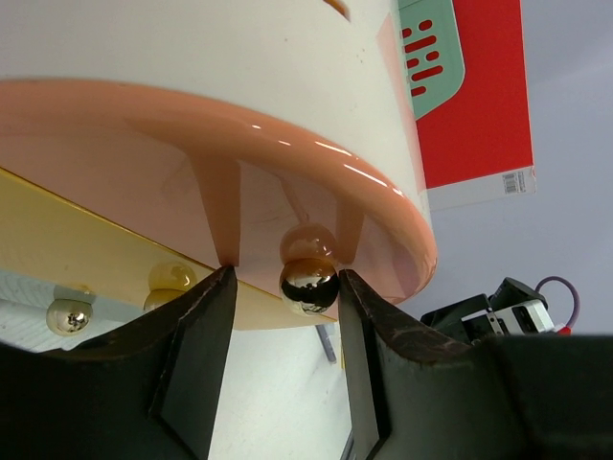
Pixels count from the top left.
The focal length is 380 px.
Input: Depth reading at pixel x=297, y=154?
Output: 8.7 cm.
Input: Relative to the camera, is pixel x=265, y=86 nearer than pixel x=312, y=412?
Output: Yes.
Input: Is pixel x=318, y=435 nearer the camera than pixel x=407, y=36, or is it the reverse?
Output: Pixel x=407, y=36.
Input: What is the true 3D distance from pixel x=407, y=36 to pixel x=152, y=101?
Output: 28.7 cm.
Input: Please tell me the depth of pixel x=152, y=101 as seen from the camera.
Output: 7.5 cm.
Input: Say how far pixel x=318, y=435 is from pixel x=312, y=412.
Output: 3.6 cm.
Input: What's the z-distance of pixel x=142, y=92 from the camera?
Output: 7.5 cm.
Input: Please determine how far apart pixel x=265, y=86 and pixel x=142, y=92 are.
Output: 2.7 cm.
